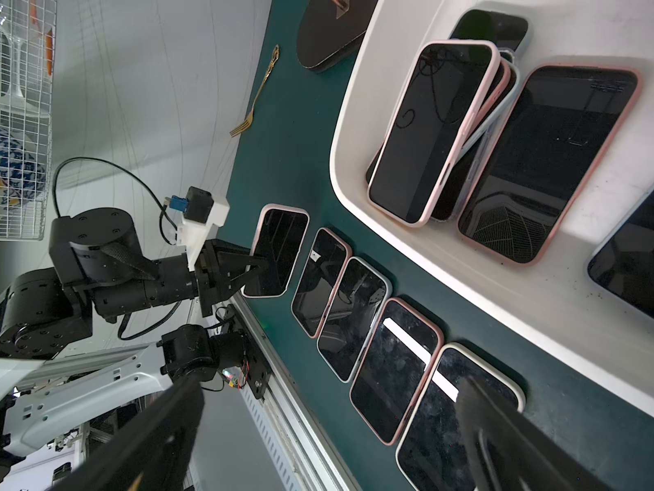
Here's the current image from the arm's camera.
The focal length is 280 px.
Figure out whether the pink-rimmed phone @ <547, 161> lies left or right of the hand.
Right.
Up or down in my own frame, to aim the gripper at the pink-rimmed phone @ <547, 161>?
The gripper should go up.
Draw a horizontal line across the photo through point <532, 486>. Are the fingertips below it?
No.
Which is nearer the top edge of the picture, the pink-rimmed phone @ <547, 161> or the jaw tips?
The pink-rimmed phone @ <547, 161> is nearer the top of the picture than the jaw tips.
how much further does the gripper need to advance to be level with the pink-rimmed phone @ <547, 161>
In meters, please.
Estimated 0.170 meters.
